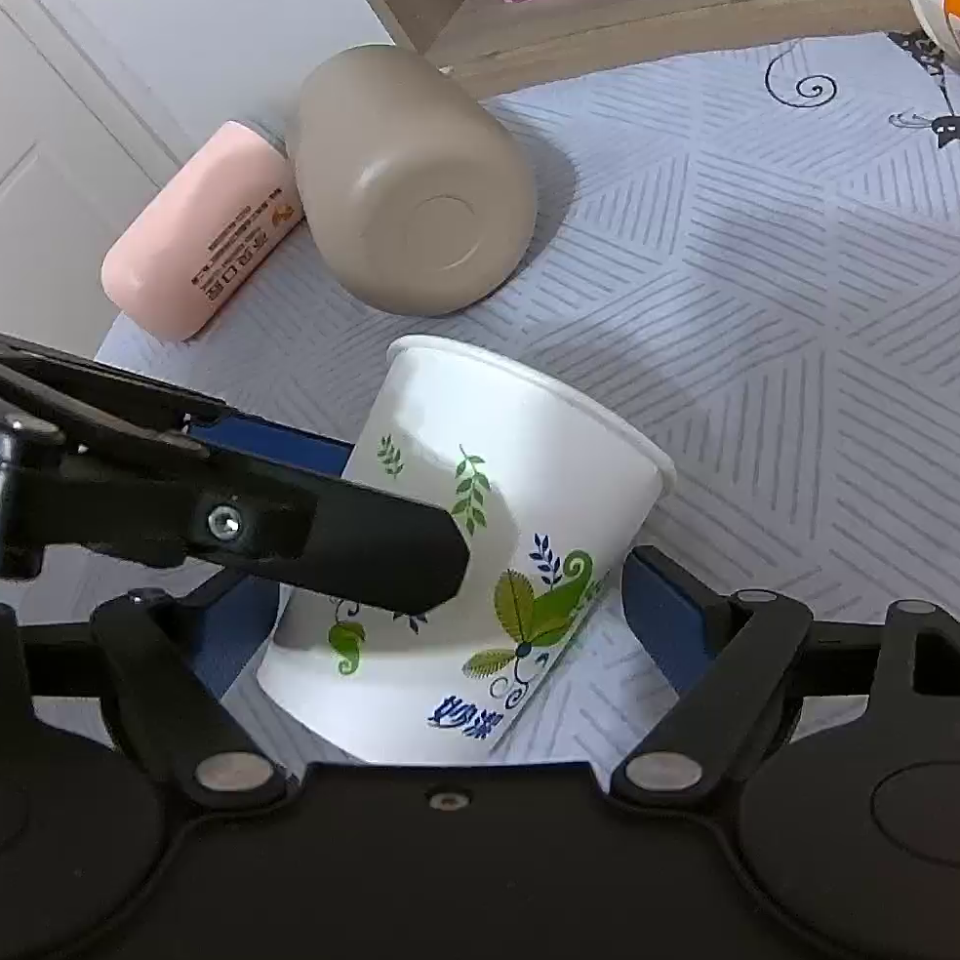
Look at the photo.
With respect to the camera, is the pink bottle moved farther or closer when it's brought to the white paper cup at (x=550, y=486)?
closer

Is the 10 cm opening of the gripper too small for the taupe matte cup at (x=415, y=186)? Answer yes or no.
no

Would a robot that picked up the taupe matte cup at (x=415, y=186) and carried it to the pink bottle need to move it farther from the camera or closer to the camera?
farther

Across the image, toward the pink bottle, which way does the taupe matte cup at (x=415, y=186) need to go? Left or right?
left

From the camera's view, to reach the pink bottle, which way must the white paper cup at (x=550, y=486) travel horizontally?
left

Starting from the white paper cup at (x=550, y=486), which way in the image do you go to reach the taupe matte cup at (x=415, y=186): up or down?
up

